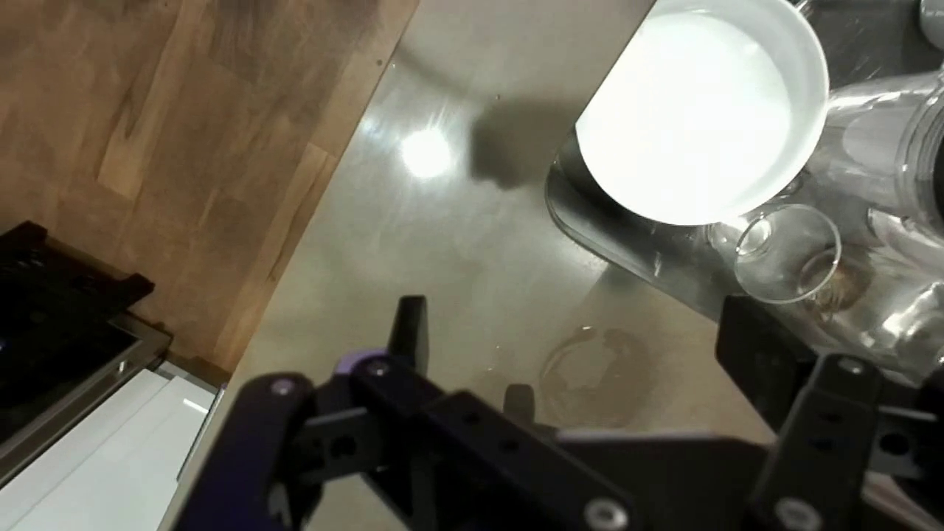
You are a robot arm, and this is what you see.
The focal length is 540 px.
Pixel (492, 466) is 21.2 centimeters above the counter.
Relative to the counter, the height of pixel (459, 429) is 20.4 centimeters.
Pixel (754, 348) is 14.7 centimeters above the counter.
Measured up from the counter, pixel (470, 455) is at 20.9 centimeters.
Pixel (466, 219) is 0.0 centimeters above the counter.
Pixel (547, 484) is 21.6 centimeters above the counter.
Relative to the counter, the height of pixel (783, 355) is 16.0 centimeters.
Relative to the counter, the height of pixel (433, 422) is 20.1 centimeters.
